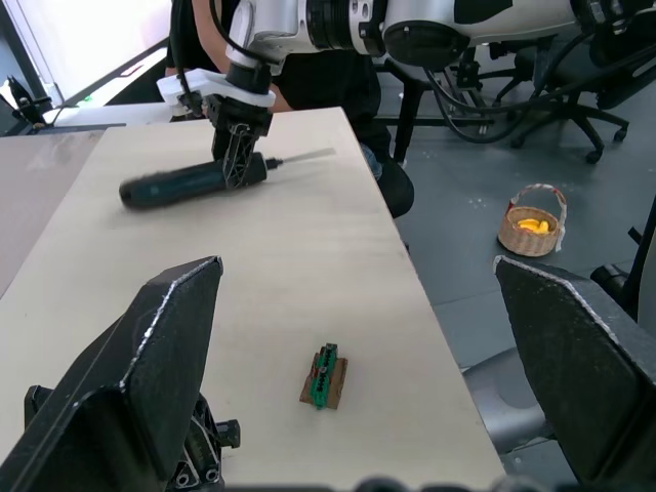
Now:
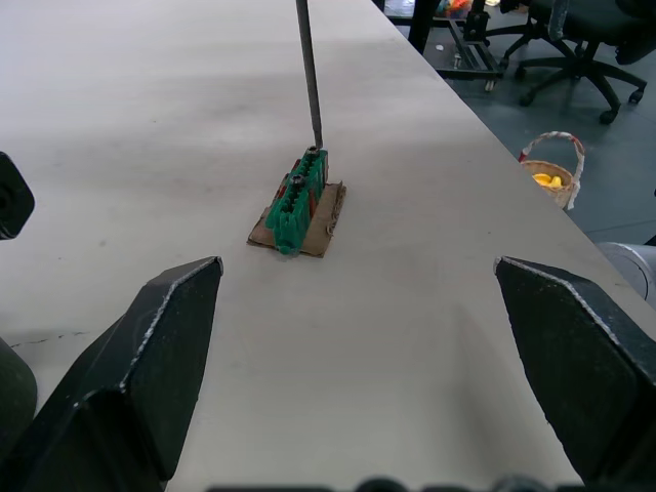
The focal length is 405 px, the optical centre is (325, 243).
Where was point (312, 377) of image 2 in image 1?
[334, 478]
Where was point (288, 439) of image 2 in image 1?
out of view
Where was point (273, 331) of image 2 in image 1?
[316, 455]
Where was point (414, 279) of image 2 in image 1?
[381, 423]
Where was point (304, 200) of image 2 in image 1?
[327, 382]
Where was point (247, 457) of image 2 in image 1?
out of view
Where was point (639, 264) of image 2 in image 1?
hidden
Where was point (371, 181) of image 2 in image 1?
[361, 354]
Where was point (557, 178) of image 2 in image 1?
[544, 223]
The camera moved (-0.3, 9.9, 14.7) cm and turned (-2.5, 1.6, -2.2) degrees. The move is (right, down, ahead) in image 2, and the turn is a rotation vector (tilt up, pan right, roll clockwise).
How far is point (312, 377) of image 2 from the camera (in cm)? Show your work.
Same point in image 1: (334, 478)
Lens distortion: small
Corrected for the turn = (334, 478) rotated by (2.5, -1.6, 2.2) degrees = (314, 455)
Disparity in y = 455 - 377 = 78 px
Pixels from centre = 455 - 243 = 212 px
Depth = (focal length * move down - pixels from centre * move ahead) / disparity = (405 * 9.9 - 212 * 14.7) / 78 = (4009.5 - 3116.4) / 78 = 893.1 / 78 = 11.5 cm
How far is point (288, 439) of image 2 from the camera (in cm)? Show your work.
Same point in image 1: out of view, so can't triangulate
Depth: about 9.3 cm
